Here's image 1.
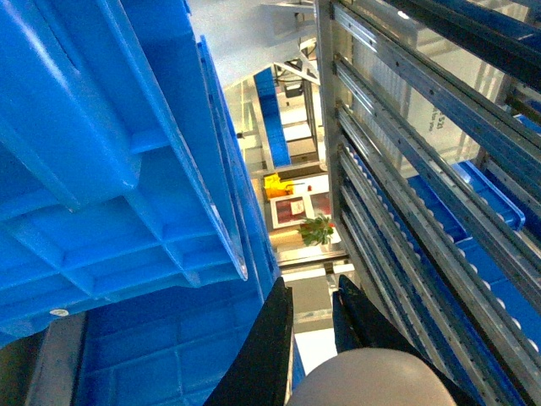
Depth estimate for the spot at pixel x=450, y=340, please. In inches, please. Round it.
30 inches
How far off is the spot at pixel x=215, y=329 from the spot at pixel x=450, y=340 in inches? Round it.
26 inches
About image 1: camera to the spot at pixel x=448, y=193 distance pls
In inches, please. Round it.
22 inches
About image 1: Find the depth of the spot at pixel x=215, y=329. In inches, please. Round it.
11 inches
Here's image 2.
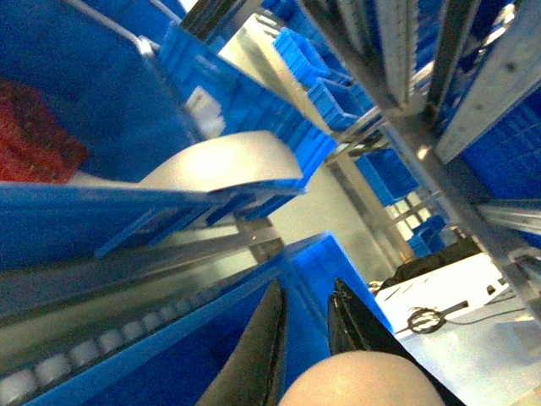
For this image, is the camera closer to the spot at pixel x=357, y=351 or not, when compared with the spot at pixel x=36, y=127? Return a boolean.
true
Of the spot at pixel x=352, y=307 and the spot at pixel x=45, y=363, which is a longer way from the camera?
the spot at pixel x=45, y=363
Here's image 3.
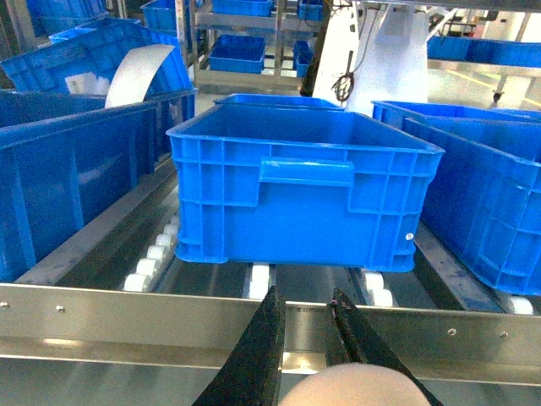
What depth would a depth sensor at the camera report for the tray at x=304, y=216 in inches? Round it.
16 inches
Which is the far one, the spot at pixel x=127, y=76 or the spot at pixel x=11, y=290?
the spot at pixel x=127, y=76
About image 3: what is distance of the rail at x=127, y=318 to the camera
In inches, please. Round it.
14 inches
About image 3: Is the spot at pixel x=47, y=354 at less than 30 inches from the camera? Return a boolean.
true
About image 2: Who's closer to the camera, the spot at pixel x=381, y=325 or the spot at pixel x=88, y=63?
the spot at pixel x=381, y=325
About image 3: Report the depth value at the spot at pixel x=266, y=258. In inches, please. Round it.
17 inches
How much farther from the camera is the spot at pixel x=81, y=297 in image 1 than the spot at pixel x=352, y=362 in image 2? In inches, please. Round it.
4 inches
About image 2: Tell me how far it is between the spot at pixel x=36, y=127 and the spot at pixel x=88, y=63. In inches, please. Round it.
6 inches
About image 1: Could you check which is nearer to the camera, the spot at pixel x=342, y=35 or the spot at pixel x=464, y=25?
the spot at pixel x=464, y=25
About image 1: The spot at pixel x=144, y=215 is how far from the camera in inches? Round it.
5 inches
